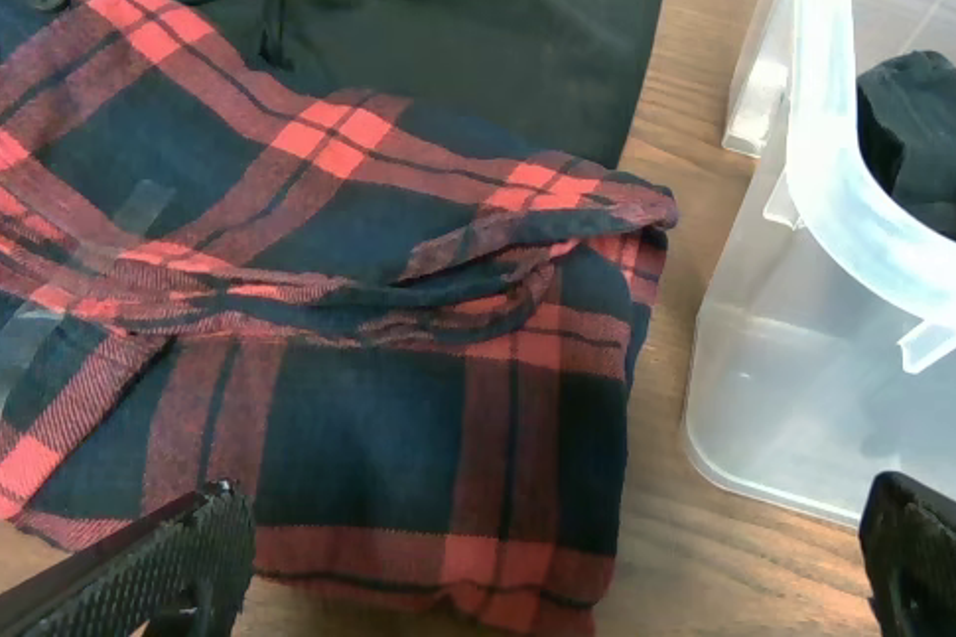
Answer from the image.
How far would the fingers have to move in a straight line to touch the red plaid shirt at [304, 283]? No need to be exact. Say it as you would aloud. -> One hundred nineteen millimetres
